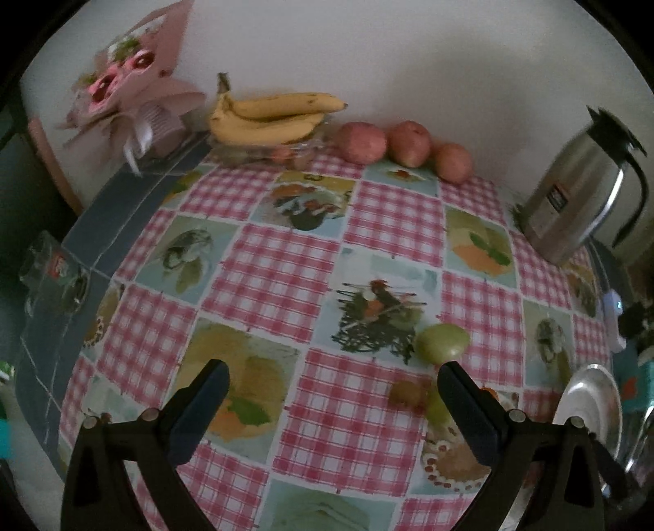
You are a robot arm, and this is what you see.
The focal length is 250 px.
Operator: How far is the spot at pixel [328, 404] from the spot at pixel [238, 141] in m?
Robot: The real-world distance between the spot at pixel [328, 404] and the spot at pixel [238, 141] is approximately 0.358 metres.
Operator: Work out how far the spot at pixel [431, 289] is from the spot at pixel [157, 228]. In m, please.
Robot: The direct distance between the spot at pixel [431, 289] and the spot at pixel [157, 228] works out to 0.380 metres.
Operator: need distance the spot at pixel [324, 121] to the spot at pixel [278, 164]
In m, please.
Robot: The estimated distance from the spot at pixel [278, 164] to the spot at pixel [324, 121] is 0.103 metres.
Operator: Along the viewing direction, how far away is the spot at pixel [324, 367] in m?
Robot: From the lens, the spot at pixel [324, 367] is about 0.223 metres away.
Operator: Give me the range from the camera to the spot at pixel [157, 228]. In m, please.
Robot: The photo places the spot at pixel [157, 228] at a depth of 0.298 metres.
